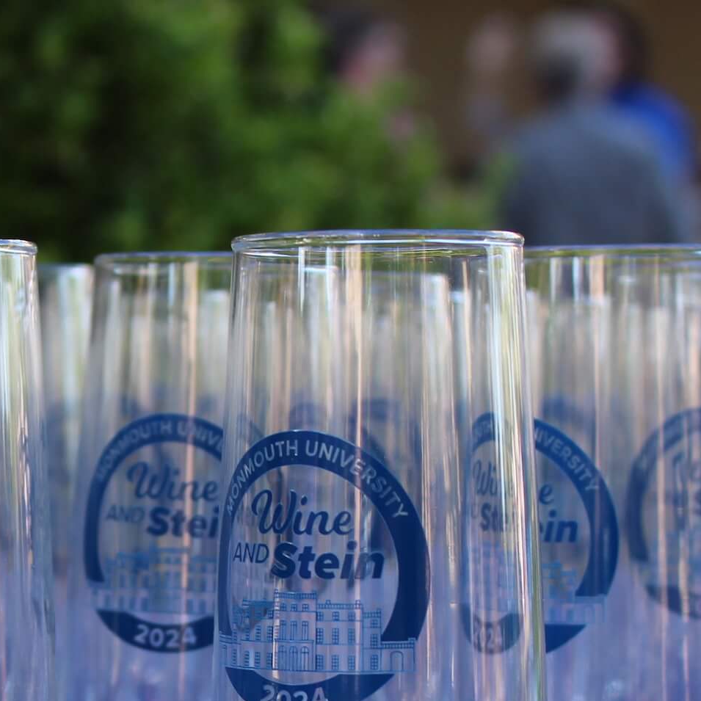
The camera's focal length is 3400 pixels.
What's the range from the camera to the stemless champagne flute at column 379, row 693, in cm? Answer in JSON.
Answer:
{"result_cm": 54.7}
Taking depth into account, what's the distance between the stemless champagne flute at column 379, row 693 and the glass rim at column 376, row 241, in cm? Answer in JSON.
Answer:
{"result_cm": 7.2}
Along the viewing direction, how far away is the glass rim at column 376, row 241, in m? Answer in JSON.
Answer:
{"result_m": 0.543}
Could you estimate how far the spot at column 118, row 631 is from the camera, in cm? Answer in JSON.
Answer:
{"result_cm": 66.7}
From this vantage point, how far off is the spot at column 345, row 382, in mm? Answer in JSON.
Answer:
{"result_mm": 546}
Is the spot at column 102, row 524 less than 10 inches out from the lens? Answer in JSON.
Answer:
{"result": false}
